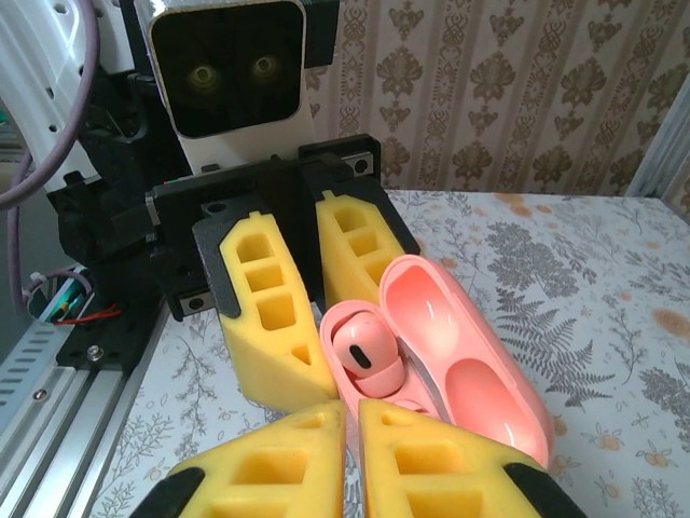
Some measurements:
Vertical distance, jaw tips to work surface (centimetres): 24
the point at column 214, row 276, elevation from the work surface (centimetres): 24
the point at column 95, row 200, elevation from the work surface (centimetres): 14
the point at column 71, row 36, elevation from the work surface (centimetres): 27
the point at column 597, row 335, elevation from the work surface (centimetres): 0
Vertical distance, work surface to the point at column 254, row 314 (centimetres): 24
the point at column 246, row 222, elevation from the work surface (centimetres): 25
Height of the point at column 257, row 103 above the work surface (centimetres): 27
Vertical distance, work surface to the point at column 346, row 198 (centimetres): 25
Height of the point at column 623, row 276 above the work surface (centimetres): 0
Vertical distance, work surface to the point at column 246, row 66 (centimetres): 29
